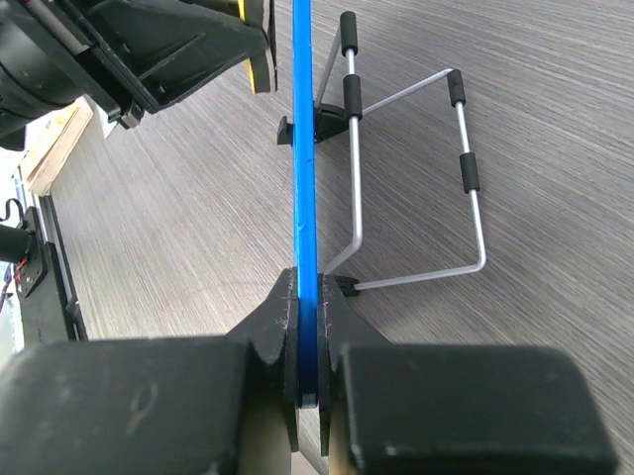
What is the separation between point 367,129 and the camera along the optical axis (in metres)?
0.347

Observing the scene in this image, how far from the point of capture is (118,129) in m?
0.642

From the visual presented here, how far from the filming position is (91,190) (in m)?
0.638

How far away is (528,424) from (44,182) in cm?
90.2

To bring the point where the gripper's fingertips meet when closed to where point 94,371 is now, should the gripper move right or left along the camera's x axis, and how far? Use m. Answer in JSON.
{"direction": "left", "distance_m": 0.016}

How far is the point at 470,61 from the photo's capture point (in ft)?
1.005

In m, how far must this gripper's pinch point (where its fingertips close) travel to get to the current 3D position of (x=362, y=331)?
0.061

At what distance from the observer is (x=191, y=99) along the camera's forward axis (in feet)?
1.746

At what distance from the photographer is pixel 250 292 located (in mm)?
373

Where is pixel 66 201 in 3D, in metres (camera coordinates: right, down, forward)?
(-0.449, -0.064, 0.685)

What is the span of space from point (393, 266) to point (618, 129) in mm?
167

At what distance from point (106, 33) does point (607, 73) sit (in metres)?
0.304

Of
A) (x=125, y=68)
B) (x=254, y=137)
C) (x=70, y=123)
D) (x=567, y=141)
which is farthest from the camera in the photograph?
(x=70, y=123)

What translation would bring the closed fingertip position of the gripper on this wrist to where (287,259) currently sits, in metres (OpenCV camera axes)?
(-0.025, 0.003, 0.208)

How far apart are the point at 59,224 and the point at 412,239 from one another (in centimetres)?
65.0

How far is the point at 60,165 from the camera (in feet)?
2.428

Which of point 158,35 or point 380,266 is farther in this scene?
point 380,266

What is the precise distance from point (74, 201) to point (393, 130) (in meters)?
0.591

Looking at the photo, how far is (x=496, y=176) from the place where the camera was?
10.65 inches

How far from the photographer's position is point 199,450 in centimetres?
3.5

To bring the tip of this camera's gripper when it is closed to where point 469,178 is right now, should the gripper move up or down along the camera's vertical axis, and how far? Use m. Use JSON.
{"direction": "up", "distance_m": 0.060}

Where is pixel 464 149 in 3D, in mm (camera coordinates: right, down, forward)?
(107, -64, 284)

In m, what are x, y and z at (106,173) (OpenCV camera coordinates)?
(-0.342, -0.102, 0.621)

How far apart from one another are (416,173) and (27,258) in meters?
0.706

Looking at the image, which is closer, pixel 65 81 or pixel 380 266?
pixel 65 81

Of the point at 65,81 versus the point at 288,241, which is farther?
the point at 288,241

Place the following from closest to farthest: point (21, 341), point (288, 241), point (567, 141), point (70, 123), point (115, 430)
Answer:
point (115, 430), point (567, 141), point (288, 241), point (21, 341), point (70, 123)
